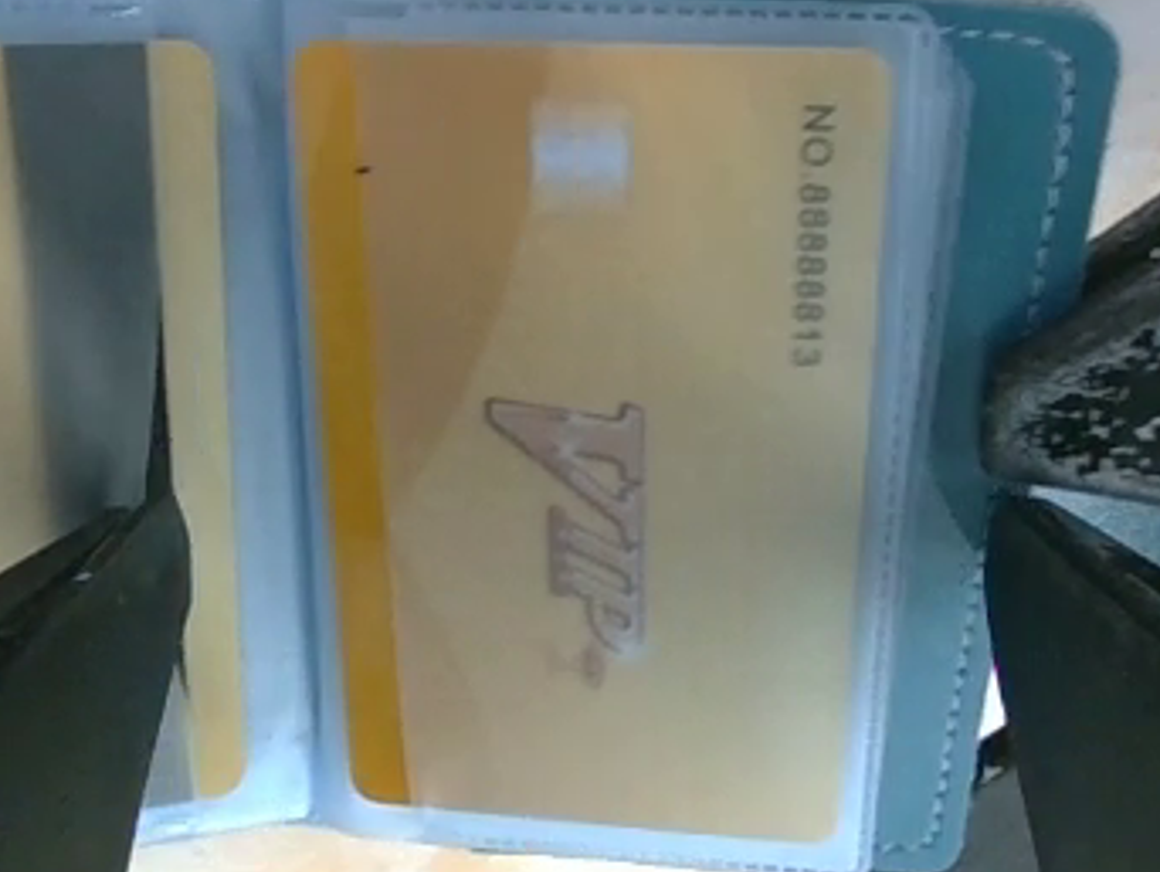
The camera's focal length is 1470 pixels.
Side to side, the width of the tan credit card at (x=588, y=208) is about 5.4 centimeters.
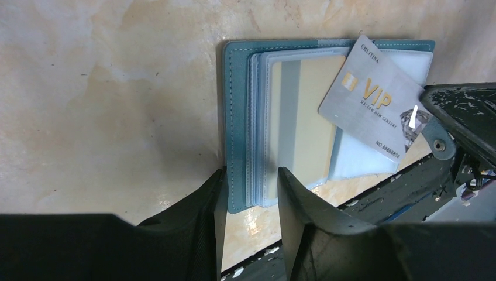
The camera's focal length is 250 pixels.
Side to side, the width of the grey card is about 5.3 centimeters.
